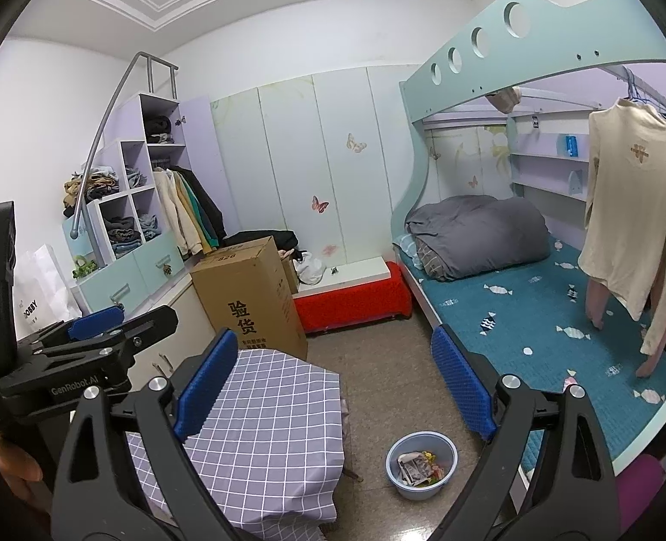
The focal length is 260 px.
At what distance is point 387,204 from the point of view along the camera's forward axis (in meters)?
1.876

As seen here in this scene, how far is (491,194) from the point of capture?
5.945ft

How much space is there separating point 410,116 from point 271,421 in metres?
1.875

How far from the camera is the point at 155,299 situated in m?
1.127

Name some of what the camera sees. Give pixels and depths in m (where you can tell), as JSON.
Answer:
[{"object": "light blue bin", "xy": [419, 494]}, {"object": "grey checked cloth", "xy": [269, 412], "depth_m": 0.534}]

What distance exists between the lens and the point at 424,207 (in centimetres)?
177.0

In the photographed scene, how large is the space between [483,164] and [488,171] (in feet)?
0.260

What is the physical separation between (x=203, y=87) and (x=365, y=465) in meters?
2.570

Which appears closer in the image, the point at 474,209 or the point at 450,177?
the point at 474,209

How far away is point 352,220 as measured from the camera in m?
1.926

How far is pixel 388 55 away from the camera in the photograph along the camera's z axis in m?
1.429

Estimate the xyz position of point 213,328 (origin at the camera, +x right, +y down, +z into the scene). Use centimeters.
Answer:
(-71.7, 35.6, 144.9)

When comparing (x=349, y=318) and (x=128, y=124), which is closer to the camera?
(x=128, y=124)

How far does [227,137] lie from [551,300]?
224.9 cm

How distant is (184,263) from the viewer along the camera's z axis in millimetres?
1432

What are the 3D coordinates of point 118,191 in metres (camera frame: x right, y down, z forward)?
(-1.093, -0.378, 0.972)

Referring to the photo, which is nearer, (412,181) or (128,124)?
(128,124)

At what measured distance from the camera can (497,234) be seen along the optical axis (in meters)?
1.258
